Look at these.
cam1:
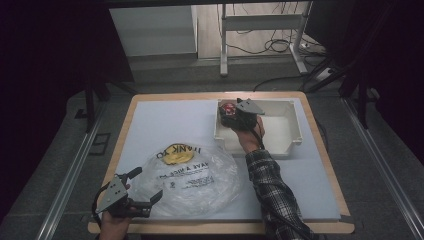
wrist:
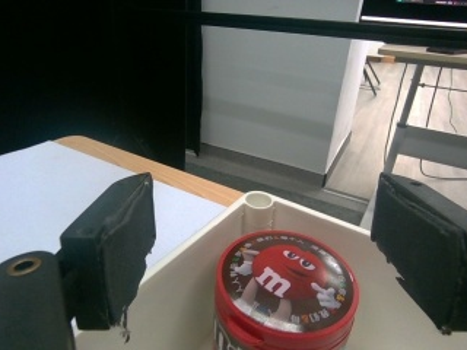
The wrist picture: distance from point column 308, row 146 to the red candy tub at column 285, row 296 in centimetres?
154.8
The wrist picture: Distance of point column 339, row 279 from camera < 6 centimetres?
No
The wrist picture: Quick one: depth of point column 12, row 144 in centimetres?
101.2
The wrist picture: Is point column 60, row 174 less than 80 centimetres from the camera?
Yes
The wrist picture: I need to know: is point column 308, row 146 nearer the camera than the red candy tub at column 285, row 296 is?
No
